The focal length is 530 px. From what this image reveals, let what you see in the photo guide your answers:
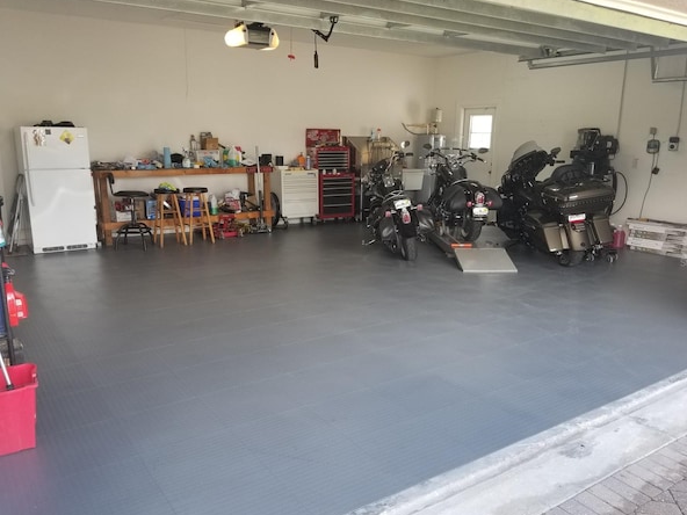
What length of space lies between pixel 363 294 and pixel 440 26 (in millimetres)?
2734

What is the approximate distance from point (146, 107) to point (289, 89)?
2.33 m

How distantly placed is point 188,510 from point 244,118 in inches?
287

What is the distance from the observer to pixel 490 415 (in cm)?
283

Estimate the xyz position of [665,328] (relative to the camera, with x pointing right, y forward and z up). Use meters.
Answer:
(2.51, 4.13, -0.56)

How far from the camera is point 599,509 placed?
2209mm

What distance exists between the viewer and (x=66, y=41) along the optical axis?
7.02 metres

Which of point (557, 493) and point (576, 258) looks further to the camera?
point (576, 258)

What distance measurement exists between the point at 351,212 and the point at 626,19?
21.0 feet

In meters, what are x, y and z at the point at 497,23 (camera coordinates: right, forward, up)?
(1.48, 5.14, 2.25)

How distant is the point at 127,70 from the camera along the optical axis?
7487 millimetres

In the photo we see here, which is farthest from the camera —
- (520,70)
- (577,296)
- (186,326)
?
(520,70)

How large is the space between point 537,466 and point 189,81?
7313 mm

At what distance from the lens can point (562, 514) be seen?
7.12 ft

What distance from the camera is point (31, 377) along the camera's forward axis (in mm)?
2527

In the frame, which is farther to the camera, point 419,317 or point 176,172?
point 176,172

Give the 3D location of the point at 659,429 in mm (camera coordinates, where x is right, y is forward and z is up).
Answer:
(1688, 2818, -920)

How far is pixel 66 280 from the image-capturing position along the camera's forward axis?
542 centimetres

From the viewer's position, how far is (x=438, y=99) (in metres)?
10.4

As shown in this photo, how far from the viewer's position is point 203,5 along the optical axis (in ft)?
15.7

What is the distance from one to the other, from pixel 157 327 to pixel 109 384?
97cm

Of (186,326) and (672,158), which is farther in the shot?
(672,158)

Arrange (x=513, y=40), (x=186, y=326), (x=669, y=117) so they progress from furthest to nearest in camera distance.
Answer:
(x=669, y=117)
(x=513, y=40)
(x=186, y=326)
